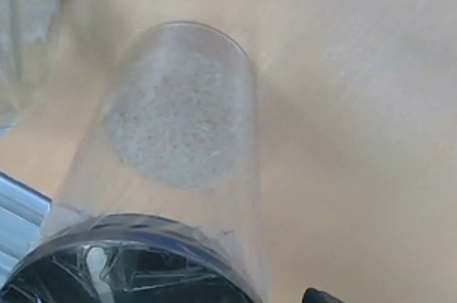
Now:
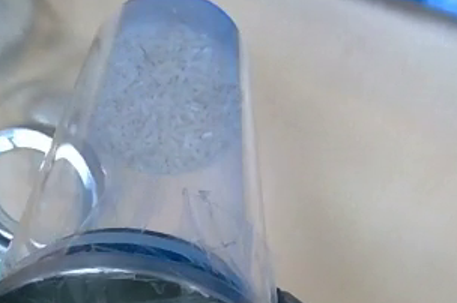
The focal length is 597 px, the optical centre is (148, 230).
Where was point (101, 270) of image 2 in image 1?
moved
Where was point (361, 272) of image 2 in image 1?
[381, 197]
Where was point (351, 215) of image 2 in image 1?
[383, 117]
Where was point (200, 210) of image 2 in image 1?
moved
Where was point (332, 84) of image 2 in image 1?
out of view
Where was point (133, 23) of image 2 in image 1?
moved
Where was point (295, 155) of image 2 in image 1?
[317, 18]
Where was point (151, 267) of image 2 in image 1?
moved
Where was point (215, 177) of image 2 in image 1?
moved
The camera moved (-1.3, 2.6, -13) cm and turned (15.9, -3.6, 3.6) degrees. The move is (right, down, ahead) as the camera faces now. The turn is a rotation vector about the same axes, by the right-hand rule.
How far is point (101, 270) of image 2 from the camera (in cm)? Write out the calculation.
Same point in image 1: it moved, so can't triangulate
Estimated depth ≈ 10.6 cm
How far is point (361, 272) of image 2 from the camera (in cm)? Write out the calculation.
Same point in image 1: (381, 197)
Lens distortion: small
Corrected for the turn = (381, 197) rotated by (-15.9, 3.6, -3.6) degrees = (434, 350)
Parallax in y = 350 - 272 = 78 px
Pixels from centre = 350 - 230 = 120 px
Depth = (focal length · move down - pixels from centre · move ahead) / parallax = (597 · 2.6 - 120 · (-13)) / 78 = (1552.2 - (-1560)) / 78 = 3112.2 / 78 = 39.9 cm
